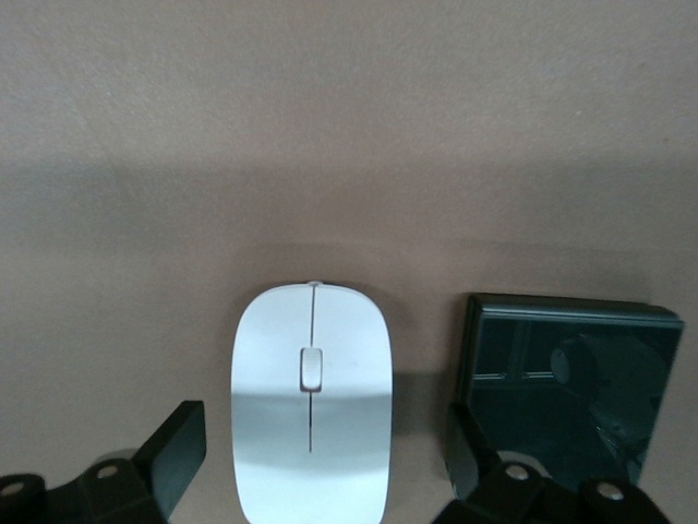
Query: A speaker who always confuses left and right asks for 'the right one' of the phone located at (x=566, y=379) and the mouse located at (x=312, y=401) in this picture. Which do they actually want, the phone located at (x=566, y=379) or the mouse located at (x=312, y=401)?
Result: the mouse
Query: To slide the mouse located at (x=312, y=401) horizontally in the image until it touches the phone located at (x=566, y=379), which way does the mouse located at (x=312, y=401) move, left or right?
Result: right
